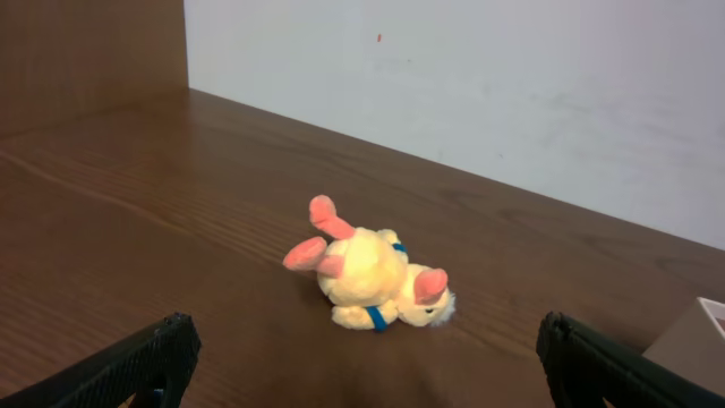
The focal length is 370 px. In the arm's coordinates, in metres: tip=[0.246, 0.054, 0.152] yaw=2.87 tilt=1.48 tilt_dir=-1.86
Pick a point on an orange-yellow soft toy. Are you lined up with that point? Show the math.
Orange-yellow soft toy: pixel (381, 289)
Going straight down, the gripper lands: below the picture
Error right in the picture ≈ 0.036 m
Error up in the picture ≈ 0.141 m
Picture right, in the arm's axes = (cos(yaw), sin(yaw)) = (cos(2.87), sin(2.87)) = (-0.963, 0.268)
Picture up, in the arm's axes = (-sin(yaw), cos(yaw)) = (-0.268, -0.963)
Move = error right · picture right + error up · picture up = 0.036 · (-0.963, 0.268) + 0.141 · (-0.268, -0.963) = (-0.072, -0.126) m
New position = tip + move = (0.246, 0.054) + (-0.072, -0.126) = (0.174, -0.072) m
Length of the move = √((-0.072)² + (-0.126)²) = 0.145 m
Lined up (within 0.02 m)? 0.145 ≥ 0.02, so no
